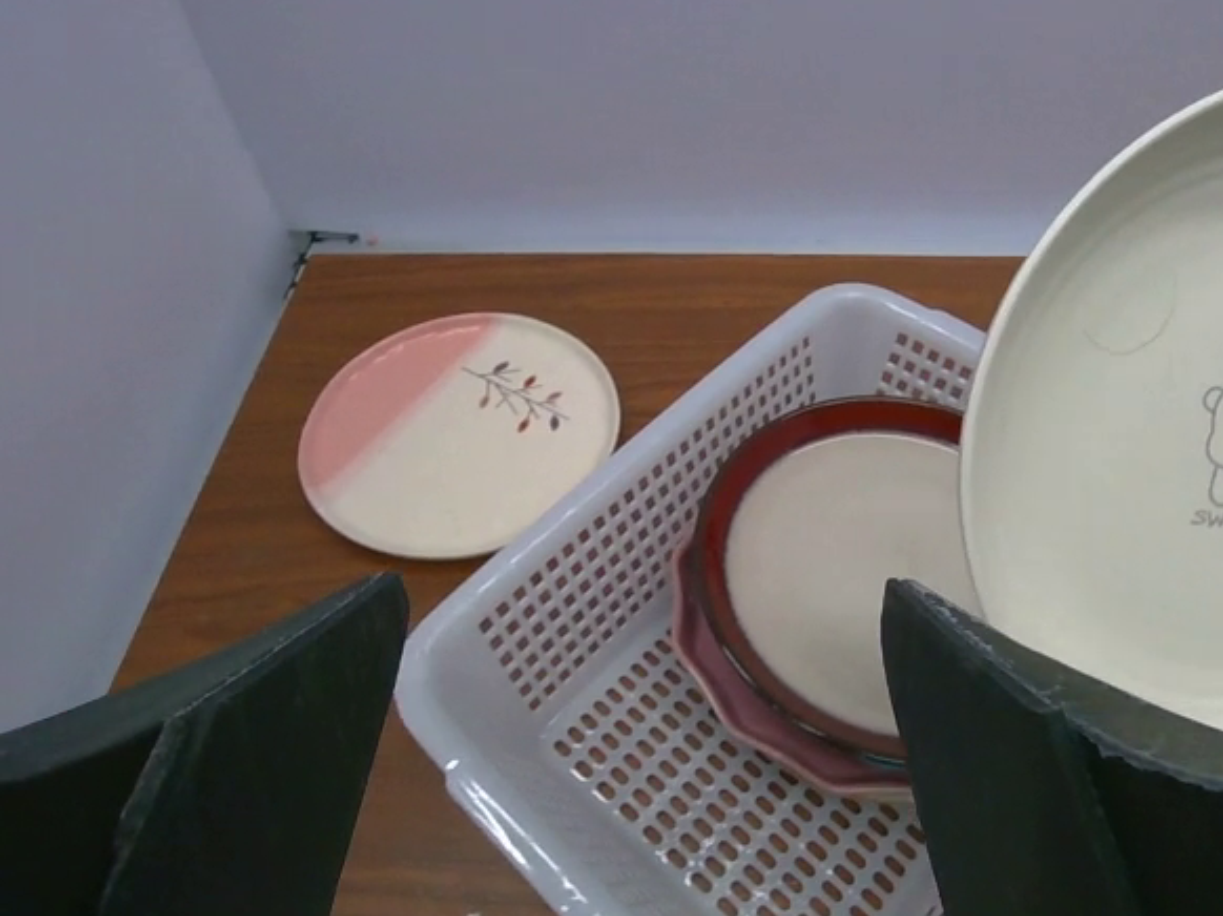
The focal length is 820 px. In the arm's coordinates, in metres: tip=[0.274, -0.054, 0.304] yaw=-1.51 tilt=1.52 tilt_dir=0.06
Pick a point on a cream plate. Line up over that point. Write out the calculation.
Cream plate: pixel (446, 438)
Spot straight below the gripper: (684, 905)
Error right in the image ≈ -0.152 m
Error up in the image ≈ 0.275 m
Image right, in the arm's axes = (cos(yaw), sin(yaw)) = (cos(-1.51), sin(-1.51)) = (0.061, -0.998)
Image up, in the arm's axes = (-sin(yaw), cos(yaw)) = (0.998, 0.061)
Move = error right × image right + error up × image up = -0.152 × (0.061, -0.998) + 0.275 × (0.998, 0.061) = (0.265, 0.168) m
New position = tip + move = (0.274, -0.054) + (0.265, 0.168) = (0.539, 0.114) m
Length of the move = √(0.265² + 0.168²) = 0.314 m
Lined up to begin with (within 0.02 m)? 0.314 ≥ 0.02, so no
